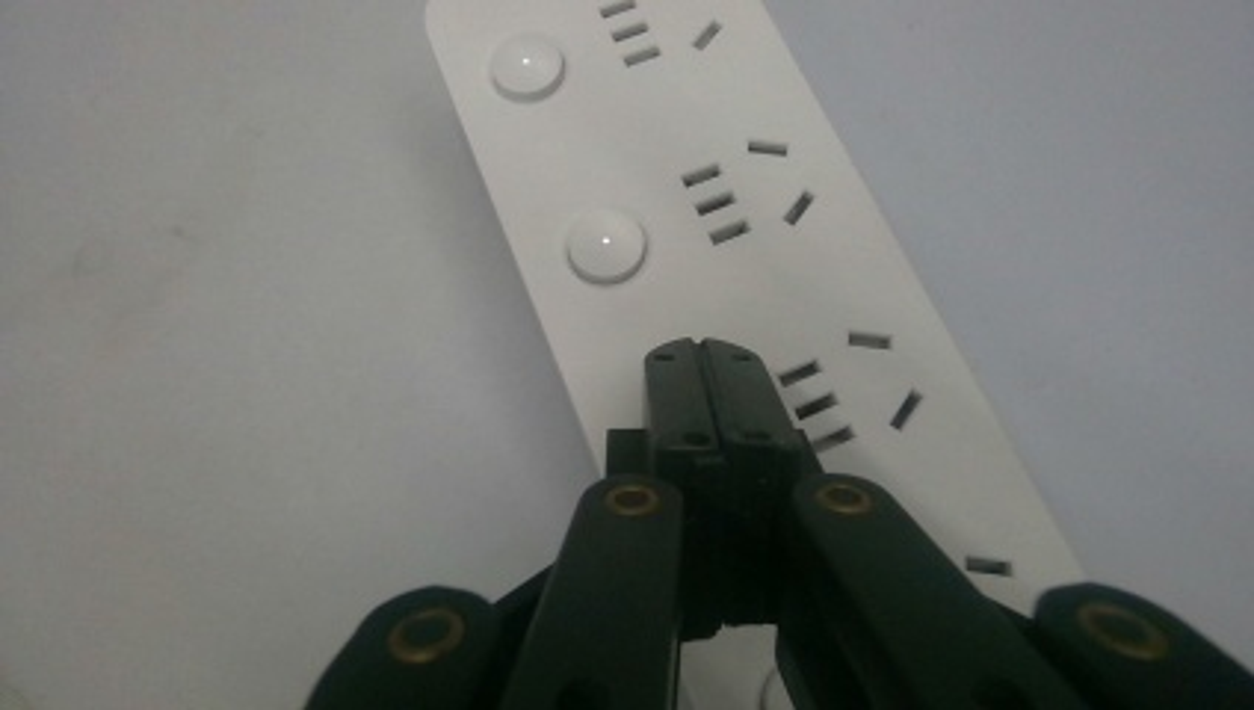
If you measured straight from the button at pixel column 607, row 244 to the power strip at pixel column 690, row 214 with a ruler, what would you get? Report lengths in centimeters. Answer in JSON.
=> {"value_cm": 1.7}
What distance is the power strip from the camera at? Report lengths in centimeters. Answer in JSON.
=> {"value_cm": 11.9}
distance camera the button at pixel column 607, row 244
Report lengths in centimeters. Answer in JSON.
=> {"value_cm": 11.6}
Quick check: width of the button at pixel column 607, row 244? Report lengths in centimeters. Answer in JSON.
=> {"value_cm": 1.4}
